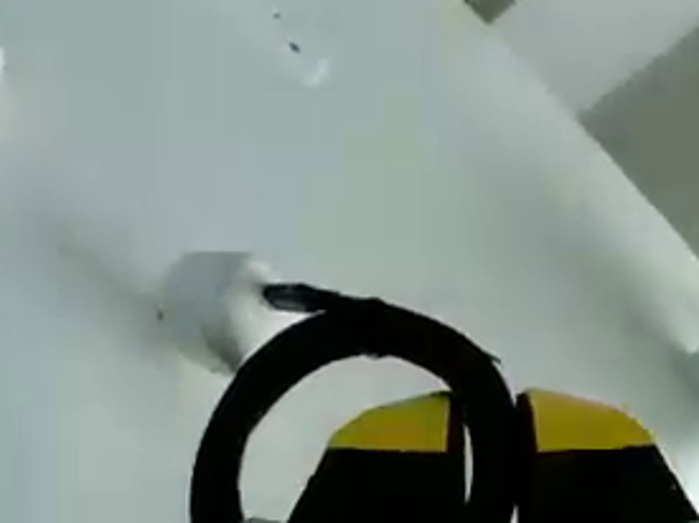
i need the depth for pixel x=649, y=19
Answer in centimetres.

Looking through the camera, pixel x=649, y=19 is about 189 cm away.

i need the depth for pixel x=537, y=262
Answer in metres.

Pixel x=537, y=262 is at a depth of 0.49 m.

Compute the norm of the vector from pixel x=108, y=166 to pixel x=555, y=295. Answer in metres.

The segment joining pixel x=108, y=166 and pixel x=555, y=295 has a length of 0.40 m.

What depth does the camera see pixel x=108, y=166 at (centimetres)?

The z-distance from the camera to pixel x=108, y=166 is 23 cm.

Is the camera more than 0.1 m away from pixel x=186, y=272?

yes

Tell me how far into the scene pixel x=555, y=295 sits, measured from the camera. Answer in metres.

Measured from the camera, pixel x=555, y=295 is 0.48 m away.

